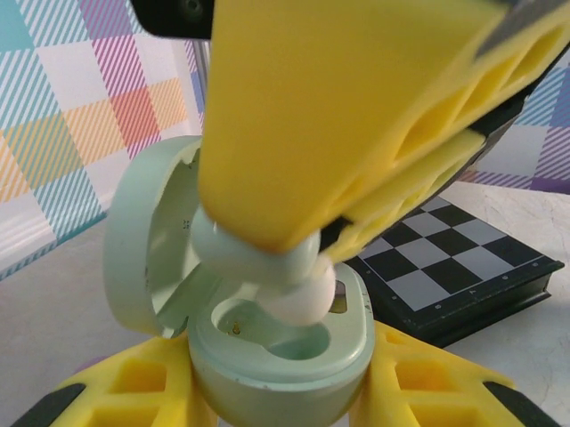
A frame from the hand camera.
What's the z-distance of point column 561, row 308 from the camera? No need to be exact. 34cm
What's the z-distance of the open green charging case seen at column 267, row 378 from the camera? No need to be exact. 6cm
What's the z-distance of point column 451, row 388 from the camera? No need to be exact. 6cm
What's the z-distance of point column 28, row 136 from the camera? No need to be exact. 48cm
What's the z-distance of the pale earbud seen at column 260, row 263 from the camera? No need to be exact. 5cm
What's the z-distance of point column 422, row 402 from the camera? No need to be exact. 6cm
